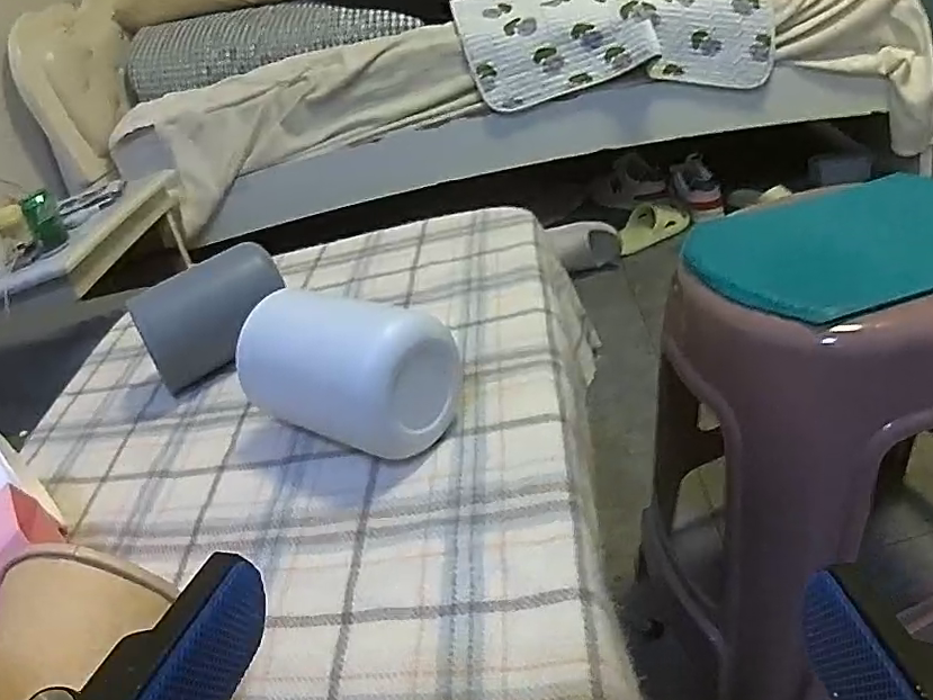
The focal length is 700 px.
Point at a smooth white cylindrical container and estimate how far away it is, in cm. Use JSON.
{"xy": [369, 376], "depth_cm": 29.0}
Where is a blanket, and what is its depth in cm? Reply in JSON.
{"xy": [538, 41], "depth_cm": 134.0}
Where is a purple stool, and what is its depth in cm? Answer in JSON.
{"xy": [819, 411], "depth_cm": 44.7}
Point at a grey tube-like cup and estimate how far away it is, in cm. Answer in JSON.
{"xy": [188, 320], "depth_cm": 40.2}
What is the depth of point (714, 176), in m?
1.744
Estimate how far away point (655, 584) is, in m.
0.757
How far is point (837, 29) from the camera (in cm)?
131.2
